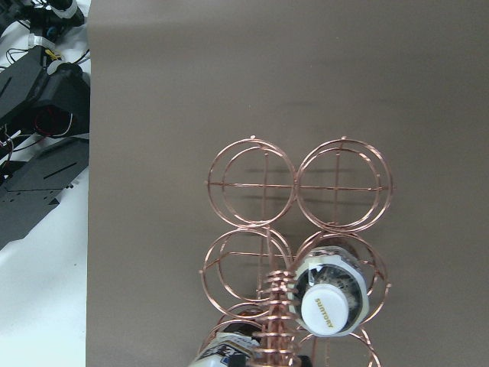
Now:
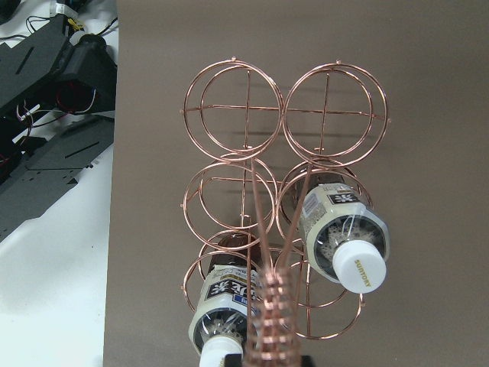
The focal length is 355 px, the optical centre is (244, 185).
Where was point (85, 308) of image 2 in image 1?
[70, 325]
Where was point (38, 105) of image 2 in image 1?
[19, 130]
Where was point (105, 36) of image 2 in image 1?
[81, 64]
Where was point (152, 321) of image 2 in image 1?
[131, 332]
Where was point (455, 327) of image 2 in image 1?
[417, 321]
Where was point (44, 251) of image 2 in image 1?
[28, 271]
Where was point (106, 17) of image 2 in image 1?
[82, 46]
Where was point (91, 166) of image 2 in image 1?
[71, 186]
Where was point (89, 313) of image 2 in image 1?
[73, 329]
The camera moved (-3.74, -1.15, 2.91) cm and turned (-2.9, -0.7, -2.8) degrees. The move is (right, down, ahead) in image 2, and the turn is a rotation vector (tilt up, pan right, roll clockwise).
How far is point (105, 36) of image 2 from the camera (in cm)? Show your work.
Same point in image 1: (81, 64)
Lens distortion: small
With the camera's turn undone = (81, 64) rotated by (2.9, 0.7, 2.8) degrees = (90, 36)
Shift in x = 90 - 105 = -15 px
Pixels from centre = 90 - 244 = -154 px
Depth = (focal length × move right - pixels from centre × move ahead) / shift = (355 × (-3.74) - (-154) × 2.91) / (-15) = (-1327.7 - (-448.14)) / (-15) = -879.56 / (-15) = 58.6 cm
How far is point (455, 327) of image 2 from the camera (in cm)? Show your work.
Same point in image 1: (417, 321)
Lens distortion: small
With the camera's turn undone = (417, 321) rotated by (2.9, 0.7, 2.8) degrees = (413, 310)
Shift in x = 413 - 455 = -42 px
Pixels from centre = 413 - 244 = 169 px
Depth = (focal length × move right - pixels from centre × move ahead) / shift = (355 × (-3.74) - 169 × 2.91) / (-42) = (-1327.7 - 491.79) / (-42) = -1819.49 / (-42) = 43.3 cm
